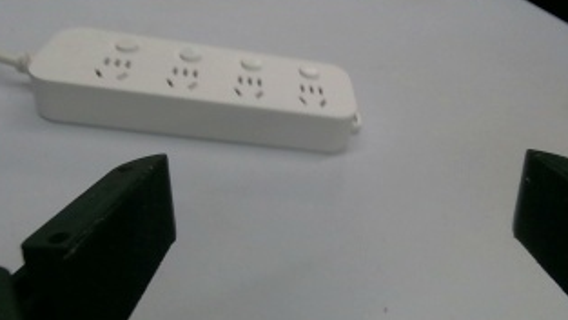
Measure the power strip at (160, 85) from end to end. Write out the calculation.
Real span ~ 19.9 cm
Opposite edges: (29, 69), (357, 110)
Span in pixels = sqrt((357 - 29)**2 + (110 - 69)**2) = 331 px
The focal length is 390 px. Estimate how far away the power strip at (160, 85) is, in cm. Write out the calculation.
Depth = focal length * real span / span in pixels = 390 * 19.9 / 331 = 23.4 cm
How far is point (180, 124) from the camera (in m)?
0.247
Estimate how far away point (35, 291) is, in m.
0.060
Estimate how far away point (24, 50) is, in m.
0.290
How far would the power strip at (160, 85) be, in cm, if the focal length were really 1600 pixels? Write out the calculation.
Depth = focal length * real span / span in pixels = 1600 * 19.9 / 331 = 96.2 cm
